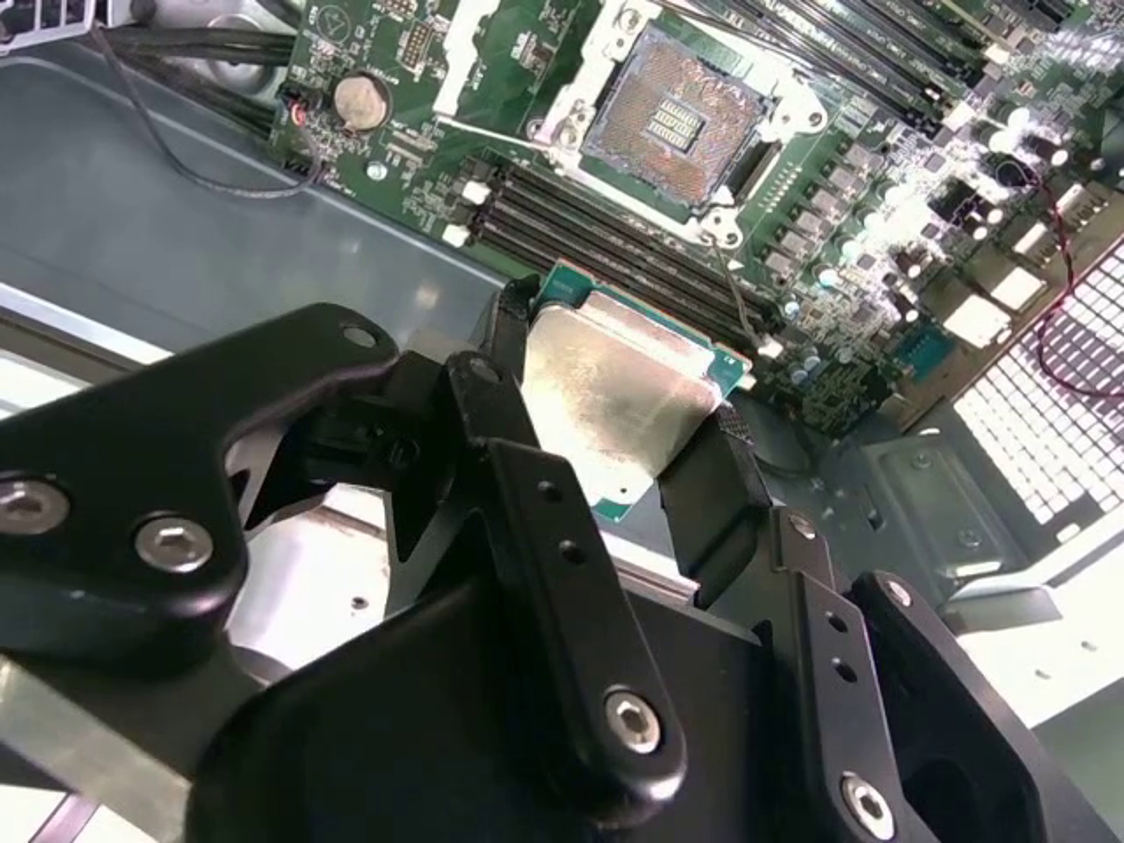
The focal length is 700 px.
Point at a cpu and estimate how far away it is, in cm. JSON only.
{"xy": [615, 396], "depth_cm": 14.7}
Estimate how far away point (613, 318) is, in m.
0.151
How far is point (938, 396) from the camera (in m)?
0.312
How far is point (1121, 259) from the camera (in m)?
0.260
